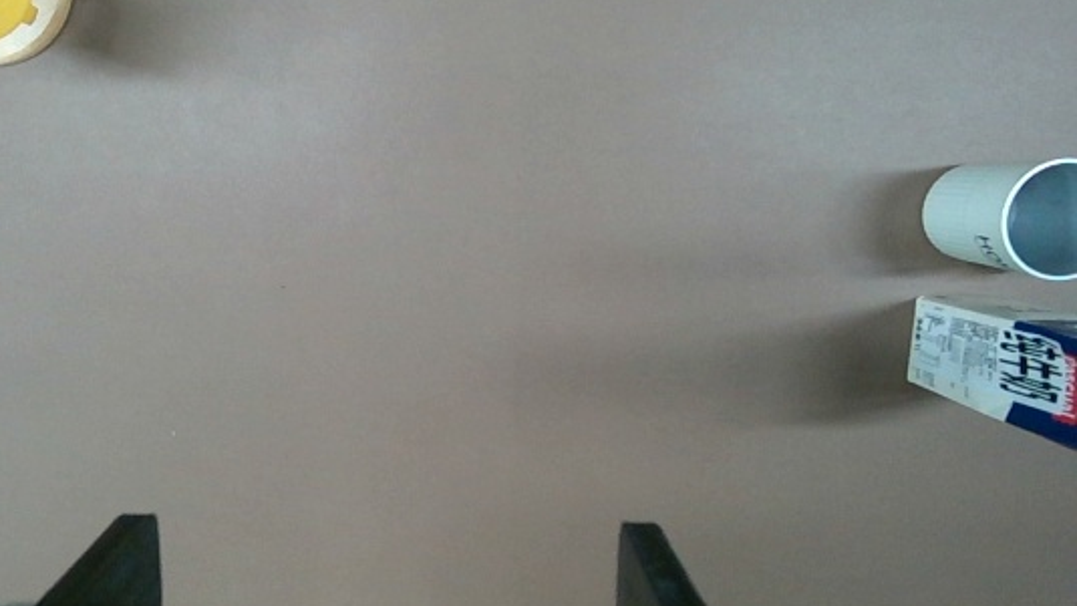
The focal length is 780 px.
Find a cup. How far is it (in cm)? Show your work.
Position in the image: (999, 216)
Edge pixels: (999, 166), (999, 268)
Span in pixels = 268 - 166 = 102 px
Physical span ~ 7.4 cm
Depth = focal length * physical span / span in pixels = 780 * 7.4 / 102 = 56.6 cm
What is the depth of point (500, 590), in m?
0.659
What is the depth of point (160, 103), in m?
0.611
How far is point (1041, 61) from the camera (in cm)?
60.0
